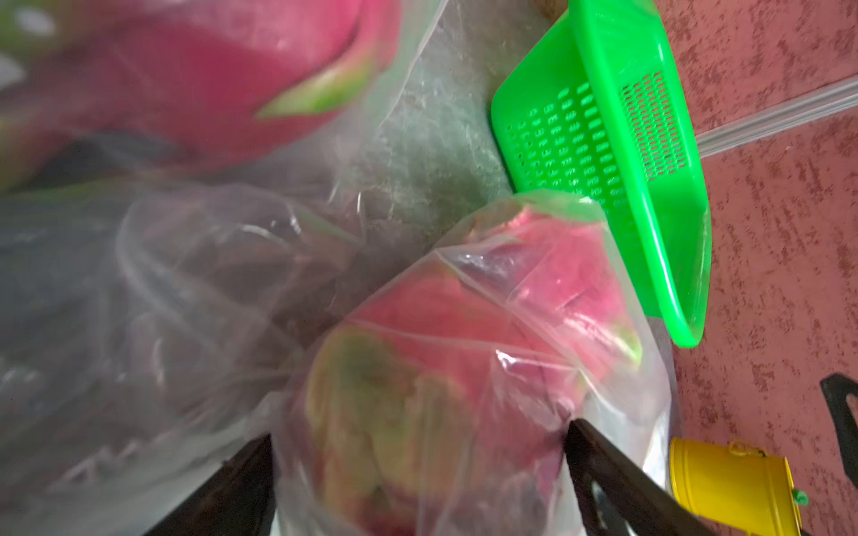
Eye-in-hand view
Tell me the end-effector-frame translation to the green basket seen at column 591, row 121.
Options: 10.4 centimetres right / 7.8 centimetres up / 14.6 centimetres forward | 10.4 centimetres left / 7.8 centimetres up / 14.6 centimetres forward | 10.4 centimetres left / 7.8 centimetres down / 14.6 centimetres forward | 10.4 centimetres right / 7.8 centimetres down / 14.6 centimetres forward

10.4 centimetres right / 7.8 centimetres up / 14.6 centimetres forward

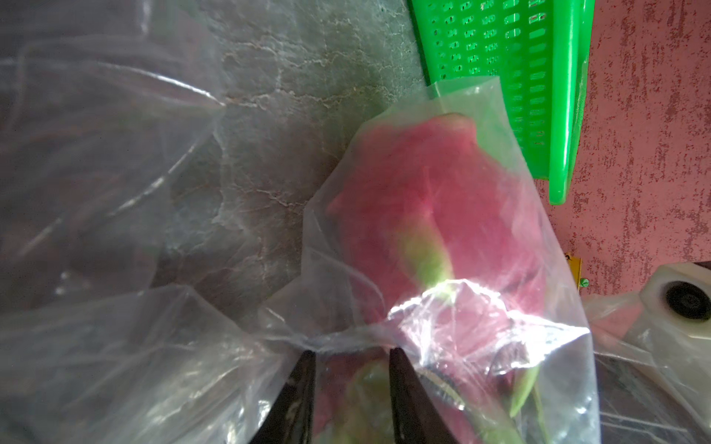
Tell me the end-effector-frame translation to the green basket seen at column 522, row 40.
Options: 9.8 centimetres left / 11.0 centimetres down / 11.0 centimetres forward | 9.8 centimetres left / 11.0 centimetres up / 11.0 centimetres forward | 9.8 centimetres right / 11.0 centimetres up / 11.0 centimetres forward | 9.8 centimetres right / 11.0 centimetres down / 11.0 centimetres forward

9.8 centimetres right / 11.0 centimetres up / 11.0 centimetres forward

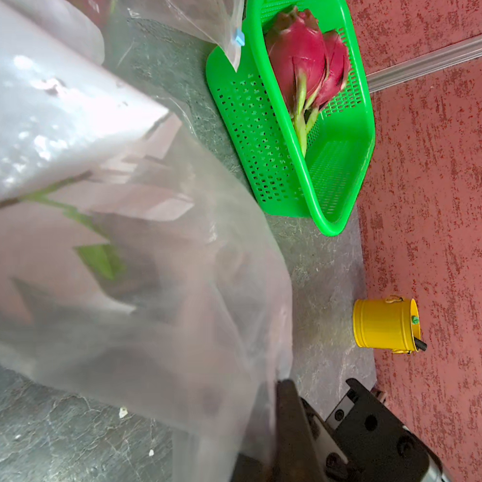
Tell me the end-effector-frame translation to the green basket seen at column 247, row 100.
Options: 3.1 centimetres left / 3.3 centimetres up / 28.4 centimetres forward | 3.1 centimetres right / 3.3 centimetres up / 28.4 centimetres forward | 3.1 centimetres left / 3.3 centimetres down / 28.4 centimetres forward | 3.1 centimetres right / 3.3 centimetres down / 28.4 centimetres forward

3.1 centimetres left / 3.3 centimetres up / 28.4 centimetres forward

